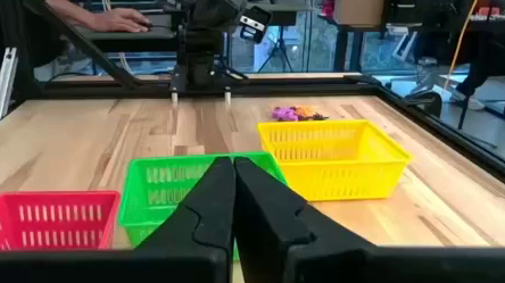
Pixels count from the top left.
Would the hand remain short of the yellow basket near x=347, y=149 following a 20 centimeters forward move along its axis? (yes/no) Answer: Yes
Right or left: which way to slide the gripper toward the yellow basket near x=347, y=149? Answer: right
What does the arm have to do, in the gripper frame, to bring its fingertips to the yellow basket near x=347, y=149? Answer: Right 18.5 centimeters; down 17.0 centimeters; forward 34.7 centimeters
